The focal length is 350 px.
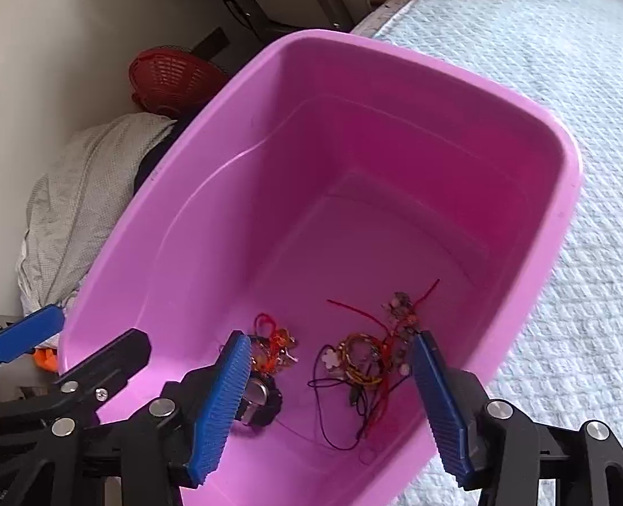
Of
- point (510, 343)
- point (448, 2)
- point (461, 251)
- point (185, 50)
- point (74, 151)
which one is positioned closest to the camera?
point (510, 343)

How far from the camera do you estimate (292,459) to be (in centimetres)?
32.0

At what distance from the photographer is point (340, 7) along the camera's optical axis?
1.849ft

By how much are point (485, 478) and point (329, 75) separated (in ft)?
0.944

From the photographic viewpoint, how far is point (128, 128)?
748 mm

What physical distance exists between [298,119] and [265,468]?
1.139ft

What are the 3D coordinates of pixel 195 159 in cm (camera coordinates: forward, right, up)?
(25.7, -9.1, 7.3)

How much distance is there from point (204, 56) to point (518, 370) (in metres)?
1.318

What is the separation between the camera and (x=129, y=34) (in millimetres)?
829

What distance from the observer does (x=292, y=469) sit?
31.2cm

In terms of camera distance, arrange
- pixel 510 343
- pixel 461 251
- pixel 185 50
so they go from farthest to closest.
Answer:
pixel 185 50
pixel 461 251
pixel 510 343

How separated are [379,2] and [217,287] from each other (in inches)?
24.79

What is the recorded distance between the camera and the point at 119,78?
35.39 inches

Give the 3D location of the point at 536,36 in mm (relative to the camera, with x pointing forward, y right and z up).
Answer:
(384, 345, 344)

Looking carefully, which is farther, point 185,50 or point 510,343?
point 185,50

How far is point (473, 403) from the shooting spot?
0.080 meters

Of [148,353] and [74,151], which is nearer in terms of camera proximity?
[148,353]

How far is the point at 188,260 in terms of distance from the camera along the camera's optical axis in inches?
12.04

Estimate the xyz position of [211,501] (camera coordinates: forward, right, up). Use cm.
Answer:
(20.2, -7.7, -18.2)

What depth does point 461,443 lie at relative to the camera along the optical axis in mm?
69

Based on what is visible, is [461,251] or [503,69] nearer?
[461,251]

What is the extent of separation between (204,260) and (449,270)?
0.241 meters

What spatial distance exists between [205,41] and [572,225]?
1259 mm
